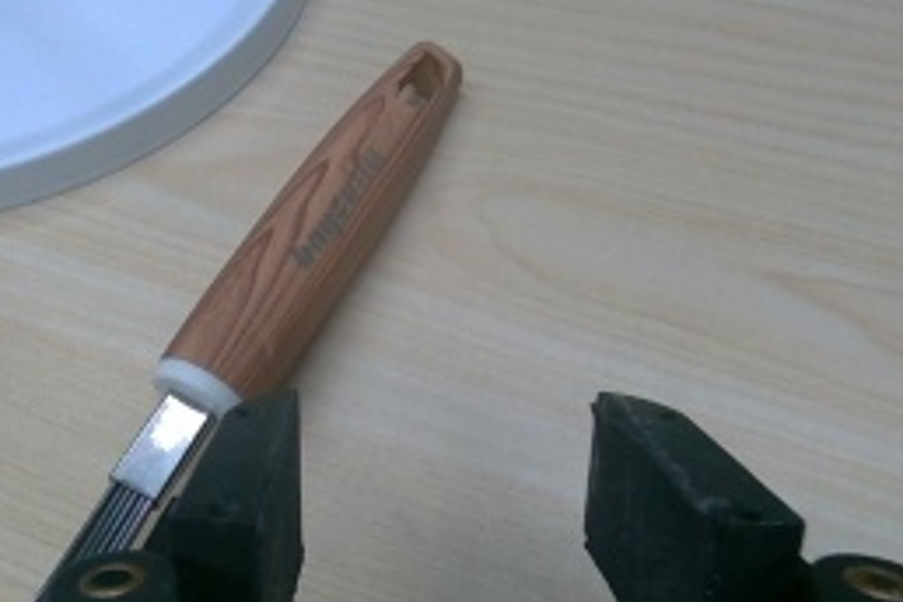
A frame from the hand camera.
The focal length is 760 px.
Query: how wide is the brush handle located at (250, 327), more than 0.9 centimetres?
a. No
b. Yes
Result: b
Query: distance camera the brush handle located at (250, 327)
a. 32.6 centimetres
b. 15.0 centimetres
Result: b
